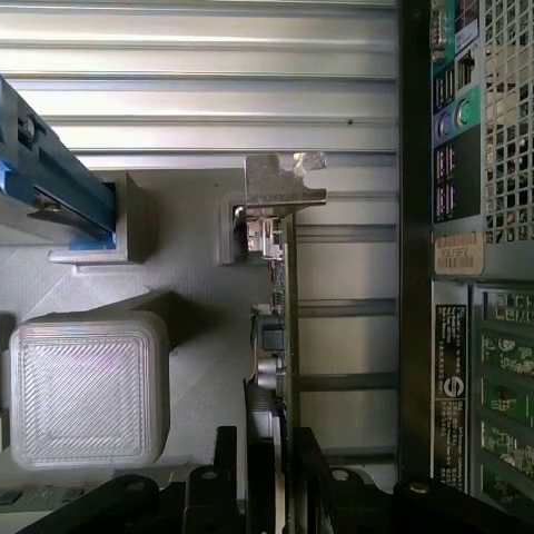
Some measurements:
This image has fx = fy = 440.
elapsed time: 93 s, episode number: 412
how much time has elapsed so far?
93 s

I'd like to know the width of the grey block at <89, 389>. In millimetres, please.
29mm

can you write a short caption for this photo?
a wrist camera view of a black gripper holding a circuit board next to a desktop computer.

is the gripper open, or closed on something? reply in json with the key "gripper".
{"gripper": "closed"}

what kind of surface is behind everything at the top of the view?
ridged silvery metal

